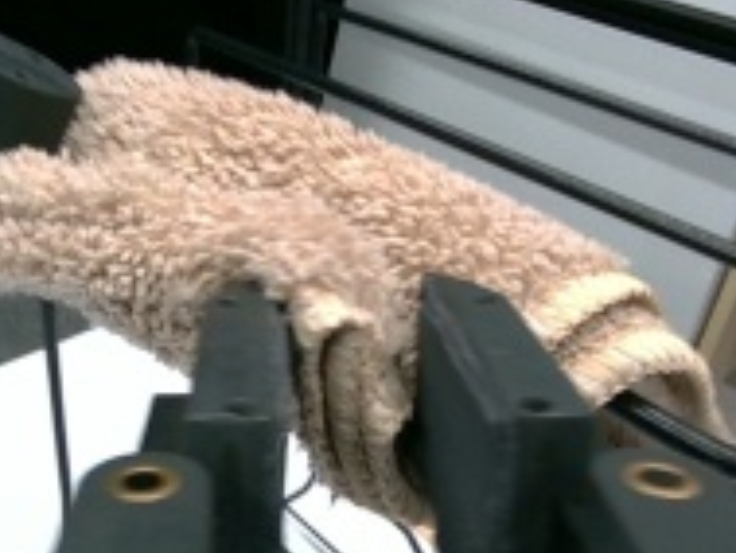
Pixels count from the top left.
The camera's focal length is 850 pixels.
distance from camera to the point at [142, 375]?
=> Roughly 19.8 inches.
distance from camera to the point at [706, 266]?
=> Roughly 54.5 inches.
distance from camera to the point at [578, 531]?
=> Roughly 2.8 inches.
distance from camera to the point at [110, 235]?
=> Roughly 5.2 inches.
